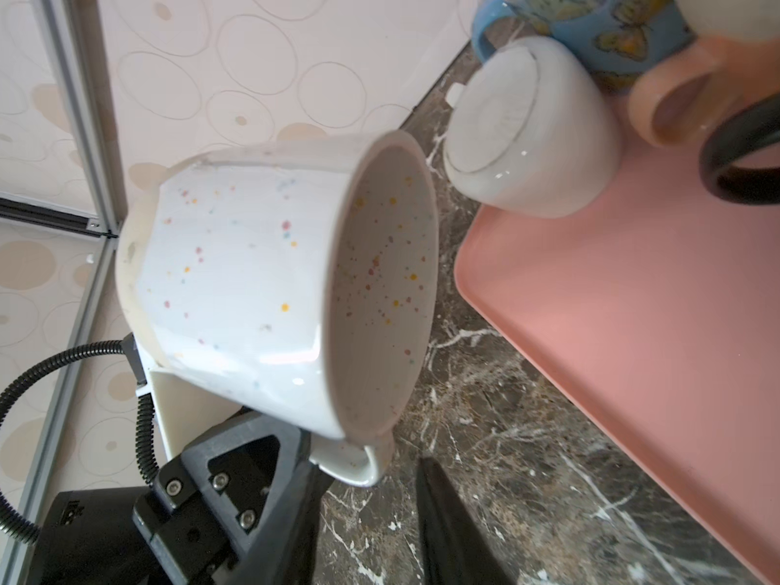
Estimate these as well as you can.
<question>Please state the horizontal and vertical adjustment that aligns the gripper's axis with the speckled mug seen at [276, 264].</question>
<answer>2.0 centimeters to the left and 5.8 centimeters up.</answer>
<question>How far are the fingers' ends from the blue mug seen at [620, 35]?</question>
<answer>24.1 centimeters.</answer>
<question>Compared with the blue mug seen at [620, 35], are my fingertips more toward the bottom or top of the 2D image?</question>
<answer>Bottom.</answer>
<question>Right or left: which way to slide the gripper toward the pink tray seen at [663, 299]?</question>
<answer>Right.</answer>
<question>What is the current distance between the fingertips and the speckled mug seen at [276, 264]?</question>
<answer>6.2 centimeters.</answer>
